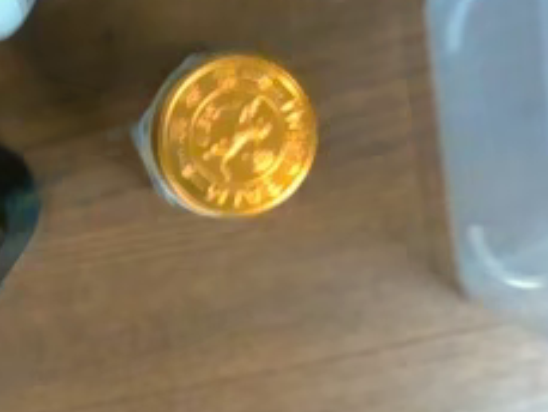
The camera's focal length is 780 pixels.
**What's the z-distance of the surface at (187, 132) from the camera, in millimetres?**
About 189 mm from the camera.

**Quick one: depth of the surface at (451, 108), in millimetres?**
I'd say 261 mm.

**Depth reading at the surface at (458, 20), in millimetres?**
I'd say 259 mm.

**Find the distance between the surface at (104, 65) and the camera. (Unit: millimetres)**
Close to 233 mm.

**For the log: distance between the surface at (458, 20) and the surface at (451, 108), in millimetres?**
About 26 mm.

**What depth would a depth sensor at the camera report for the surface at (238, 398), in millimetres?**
Its depth is about 251 mm.

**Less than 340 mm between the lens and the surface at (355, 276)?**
yes

